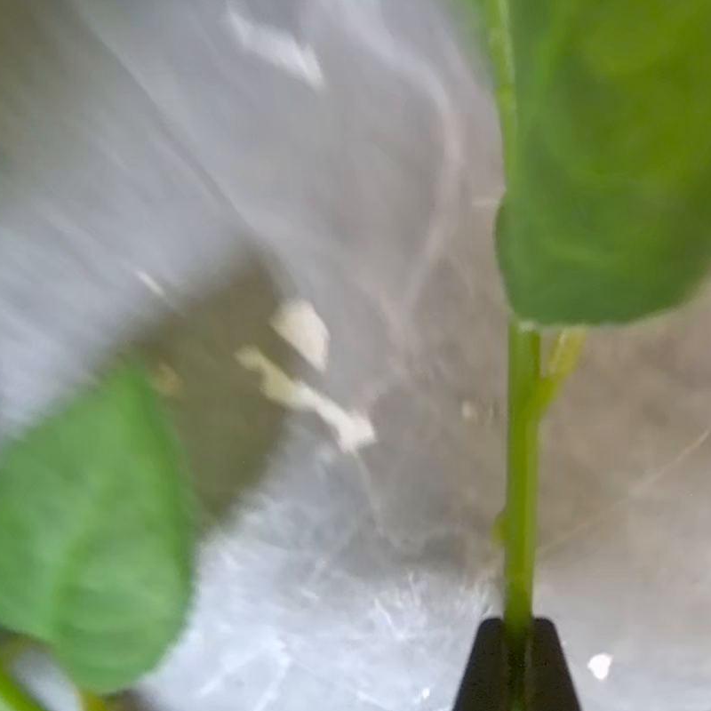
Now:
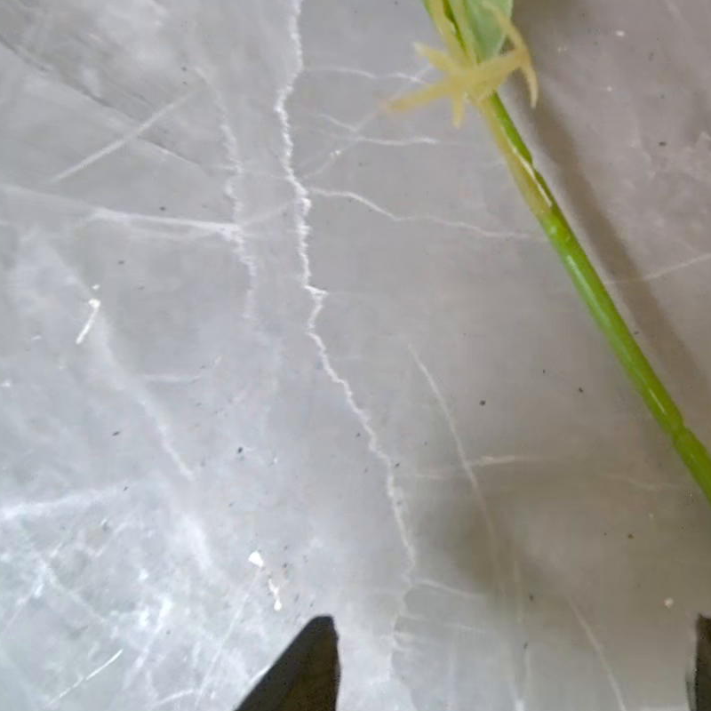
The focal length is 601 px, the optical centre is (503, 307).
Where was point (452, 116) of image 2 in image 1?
out of view
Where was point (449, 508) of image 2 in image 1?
out of view
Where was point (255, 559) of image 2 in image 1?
out of view
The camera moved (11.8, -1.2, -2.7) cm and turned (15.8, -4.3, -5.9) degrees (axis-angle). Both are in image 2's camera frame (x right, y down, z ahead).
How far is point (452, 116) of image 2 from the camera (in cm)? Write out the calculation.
Match in image 1: out of view, so can't triangulate
Depth by eye ≈ 12.7 cm
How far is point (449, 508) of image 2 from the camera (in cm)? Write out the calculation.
Match in image 1: out of view, so can't triangulate
Depth by eye ≈ 12.5 cm
